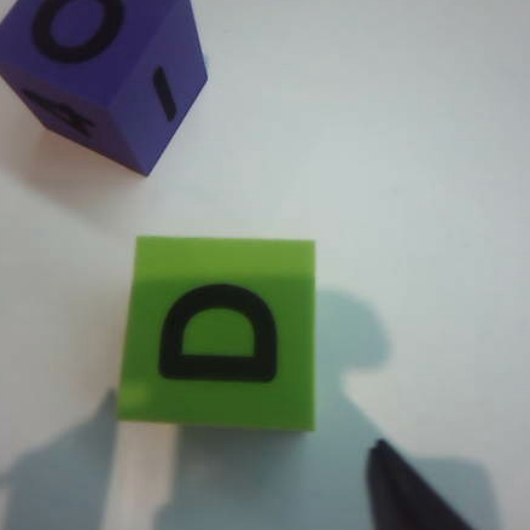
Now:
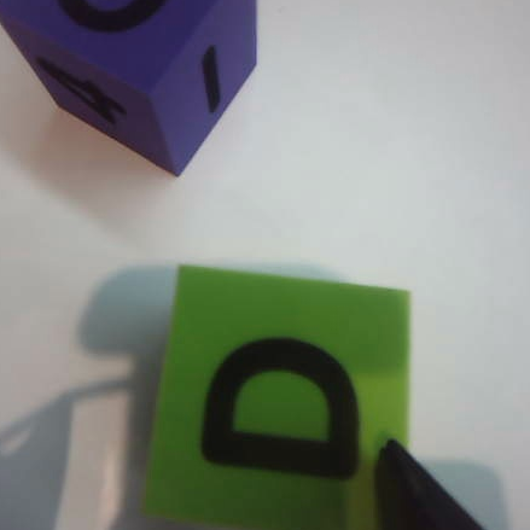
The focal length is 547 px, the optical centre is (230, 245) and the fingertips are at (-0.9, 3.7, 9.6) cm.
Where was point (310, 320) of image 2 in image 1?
[238, 269]
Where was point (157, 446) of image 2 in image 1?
[126, 371]
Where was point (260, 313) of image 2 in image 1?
[199, 267]
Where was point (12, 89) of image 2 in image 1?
[4, 116]
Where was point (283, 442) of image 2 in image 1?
[220, 360]
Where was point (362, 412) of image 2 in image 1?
[279, 331]
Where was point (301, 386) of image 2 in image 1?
[232, 318]
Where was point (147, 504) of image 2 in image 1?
[120, 414]
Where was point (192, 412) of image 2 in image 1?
[151, 344]
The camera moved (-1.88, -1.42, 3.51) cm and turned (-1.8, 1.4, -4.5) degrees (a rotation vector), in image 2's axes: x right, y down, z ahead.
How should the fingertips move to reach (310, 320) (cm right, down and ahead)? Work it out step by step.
Same point in image 1: (238, 269)
Lens distortion: small
Corrected for the turn = (238, 269) rotated by (1.8, -1.4, 4.5) degrees = (223, 252)
Disparity in x = 223 − 310 = -87 px
Pixels from centre = 223 − 230 = -7 px
Depth = (focal length × move right − pixels from centre × move ahead) / disparity = (547 × (-1.88) − (-7) × 3.51) / (-87) = (-1028.36 − (-24.57)) / (-87) = -1003.79 / (-87) = 11.5 cm
Right of the camera = (x − centre x) × depth / focal length = (310 − 230) × 11.5 / 547 = 1.7 cm
Down from the camera = (y − centre y) × depth / focal length = (320 − 245) × 11.5 / 547 = 1.6 cm
From the fingertips = (right, down, depth) − fingertips = (1.7, 1.6, 11.5) − (-0.9, 3.7, 9.6) = (2.6, -2.1, 1.9) cm
Between the fingers? no
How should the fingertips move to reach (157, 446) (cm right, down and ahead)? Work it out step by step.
Same point in image 1: (126, 371)
Lens distortion: small
Corrected for the turn = (126, 371) rotated by (1.8, -1.4, 4.5) degrees = (104, 345)
Disparity in y = 345 − 446 = -101 px
Pixels from centre = 345 − 245 = 100 px
Depth = (focal length × move down − pixels from centre × move ahead) / disparity = (547 × (-1.42) − 100 × 3.51) / (-101) = (-776.74 − 351) / (-101) = -1127.74 / (-101) = 11.2 cm
Right of the camera = (x − centre x) × depth / focal length = (157 − 230) × 11.2 / 547 = -1.5 cm
Down from the camera = (y − centre y) × depth / focal length = (446 − 245) × 11.2 / 547 = 4.1 cm
From the fingertips = (right, down, depth) − fingertips = (-1.5, 4.1, 11.2) − (-0.9, 3.7, 9.6) = (-0.6, 0.4, 1.6) cm
Between the fingers? maybe
